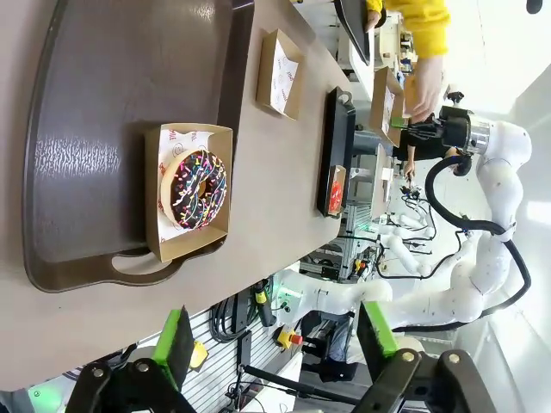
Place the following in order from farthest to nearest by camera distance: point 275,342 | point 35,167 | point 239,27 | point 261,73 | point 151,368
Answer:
point 275,342
point 261,73
point 239,27
point 35,167
point 151,368

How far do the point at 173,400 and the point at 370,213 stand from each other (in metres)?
2.591

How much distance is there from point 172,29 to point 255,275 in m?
0.451

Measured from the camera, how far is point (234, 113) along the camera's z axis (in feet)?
1.360

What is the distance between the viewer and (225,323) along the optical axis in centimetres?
79.4

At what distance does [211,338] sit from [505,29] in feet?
15.222

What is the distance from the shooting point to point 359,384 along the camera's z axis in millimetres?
3507

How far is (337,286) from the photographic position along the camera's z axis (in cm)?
105.8

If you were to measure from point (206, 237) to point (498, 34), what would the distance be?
460.5 centimetres

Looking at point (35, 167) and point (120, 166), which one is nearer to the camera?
point (35, 167)

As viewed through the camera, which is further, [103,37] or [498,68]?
[498,68]

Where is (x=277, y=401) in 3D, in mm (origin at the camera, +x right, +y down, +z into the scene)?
(10, 750, 1064)

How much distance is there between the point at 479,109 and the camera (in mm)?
3569

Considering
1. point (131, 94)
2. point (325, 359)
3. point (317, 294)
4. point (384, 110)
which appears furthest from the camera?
point (325, 359)

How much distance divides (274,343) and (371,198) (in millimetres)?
1657

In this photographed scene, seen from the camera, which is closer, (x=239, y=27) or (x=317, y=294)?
(x=239, y=27)

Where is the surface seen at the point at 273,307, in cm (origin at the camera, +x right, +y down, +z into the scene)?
(-0.6, 33.2, 102.8)

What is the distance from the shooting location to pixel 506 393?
7.671 ft

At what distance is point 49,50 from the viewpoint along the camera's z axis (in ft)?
0.606

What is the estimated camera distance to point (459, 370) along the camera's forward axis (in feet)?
0.236

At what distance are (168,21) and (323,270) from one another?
2554 millimetres

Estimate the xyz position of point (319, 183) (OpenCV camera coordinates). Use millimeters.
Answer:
(127, -76, 877)

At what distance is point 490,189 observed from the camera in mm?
572
